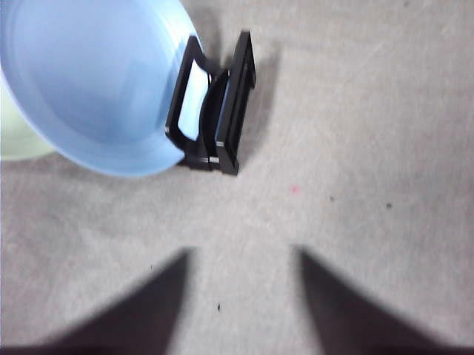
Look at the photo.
the blue plate at x=91, y=66 offset left or right of the jaws = 13.4 centimetres to the left
jaw tips to the blue plate at x=91, y=66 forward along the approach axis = 20.7 centimetres
Wrist camera up/down from the gripper's centerline toward the blue plate at x=91, y=66 = up
